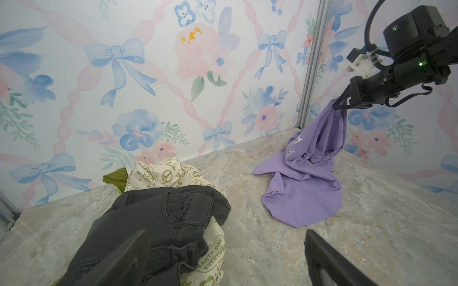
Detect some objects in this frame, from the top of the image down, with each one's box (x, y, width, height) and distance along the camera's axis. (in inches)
- olive green cloth: [102, 167, 26, 27], 17.6 in
- dark gray denim jeans: [57, 186, 173, 100], 12.7 in

